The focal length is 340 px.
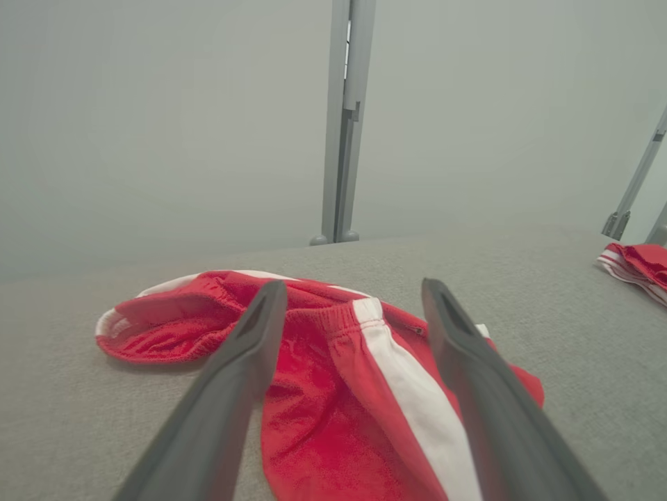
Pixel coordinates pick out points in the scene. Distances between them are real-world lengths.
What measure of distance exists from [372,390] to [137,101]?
1.785 feet

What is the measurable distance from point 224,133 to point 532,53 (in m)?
0.645

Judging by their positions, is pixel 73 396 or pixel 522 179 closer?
pixel 73 396

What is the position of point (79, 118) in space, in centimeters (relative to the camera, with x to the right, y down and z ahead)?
(-35.4, -18.4, 49.9)

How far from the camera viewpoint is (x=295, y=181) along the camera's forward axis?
65.4 centimetres

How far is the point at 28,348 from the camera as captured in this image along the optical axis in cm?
23.8

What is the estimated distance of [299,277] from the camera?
335 millimetres

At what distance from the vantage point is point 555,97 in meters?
0.762

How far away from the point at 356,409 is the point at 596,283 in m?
0.334

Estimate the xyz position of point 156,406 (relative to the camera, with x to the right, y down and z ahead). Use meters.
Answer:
(-0.101, 0.090, 0.197)

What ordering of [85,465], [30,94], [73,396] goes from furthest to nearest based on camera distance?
[30,94]
[73,396]
[85,465]

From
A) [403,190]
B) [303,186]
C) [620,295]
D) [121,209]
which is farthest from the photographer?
[403,190]

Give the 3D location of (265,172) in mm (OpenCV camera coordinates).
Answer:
(-121, -139, 626)

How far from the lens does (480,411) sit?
0.064 meters

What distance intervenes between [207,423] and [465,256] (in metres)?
0.381

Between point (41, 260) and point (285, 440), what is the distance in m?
0.592

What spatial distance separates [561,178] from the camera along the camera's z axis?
0.897 metres

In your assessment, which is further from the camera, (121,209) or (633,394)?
(121,209)

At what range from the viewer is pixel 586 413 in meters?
0.199

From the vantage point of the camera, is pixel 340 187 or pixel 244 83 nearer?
pixel 244 83

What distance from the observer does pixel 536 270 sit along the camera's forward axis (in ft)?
1.223

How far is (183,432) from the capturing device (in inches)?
2.33

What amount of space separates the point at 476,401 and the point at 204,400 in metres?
0.054
